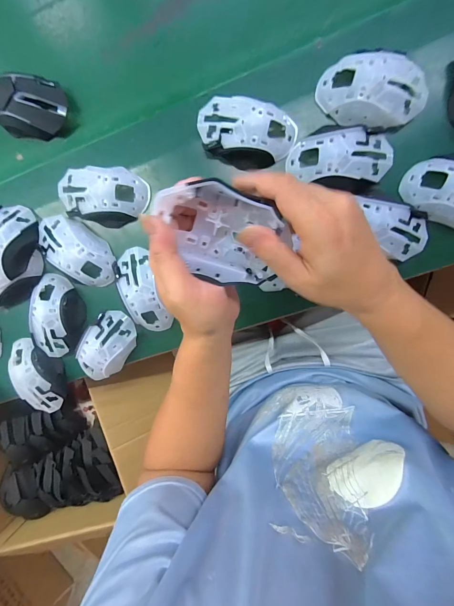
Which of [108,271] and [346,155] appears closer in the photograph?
[346,155]

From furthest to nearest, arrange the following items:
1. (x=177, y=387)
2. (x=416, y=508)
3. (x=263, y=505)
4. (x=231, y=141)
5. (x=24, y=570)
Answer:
1. (x=24, y=570)
2. (x=231, y=141)
3. (x=177, y=387)
4. (x=263, y=505)
5. (x=416, y=508)

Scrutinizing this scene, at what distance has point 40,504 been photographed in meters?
0.626

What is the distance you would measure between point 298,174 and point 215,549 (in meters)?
0.387

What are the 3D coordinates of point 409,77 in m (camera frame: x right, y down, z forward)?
(0.203, -0.252, 0.320)

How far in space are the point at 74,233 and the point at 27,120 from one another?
155 millimetres

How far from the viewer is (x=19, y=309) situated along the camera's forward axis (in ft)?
1.430

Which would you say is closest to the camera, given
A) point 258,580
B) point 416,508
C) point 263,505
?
point 258,580

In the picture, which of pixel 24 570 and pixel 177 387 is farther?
pixel 24 570

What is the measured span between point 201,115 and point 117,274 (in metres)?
0.225

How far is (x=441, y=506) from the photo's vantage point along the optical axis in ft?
0.706

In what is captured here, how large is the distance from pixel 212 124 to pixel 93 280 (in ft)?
0.833

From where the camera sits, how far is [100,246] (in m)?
0.392

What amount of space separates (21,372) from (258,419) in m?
0.342

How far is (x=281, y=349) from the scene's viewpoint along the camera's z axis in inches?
19.37

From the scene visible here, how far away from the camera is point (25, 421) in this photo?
2.064 ft

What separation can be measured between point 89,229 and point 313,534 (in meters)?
0.423

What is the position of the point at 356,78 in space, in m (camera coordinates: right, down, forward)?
(0.142, -0.246, 0.314)

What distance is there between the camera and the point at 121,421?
0.536 m

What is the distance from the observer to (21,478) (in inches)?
24.65

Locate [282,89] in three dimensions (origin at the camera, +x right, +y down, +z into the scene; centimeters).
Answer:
(6.9, -26.8, 36.1)

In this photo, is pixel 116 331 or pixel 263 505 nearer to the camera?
pixel 263 505

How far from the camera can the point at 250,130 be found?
1.084 feet
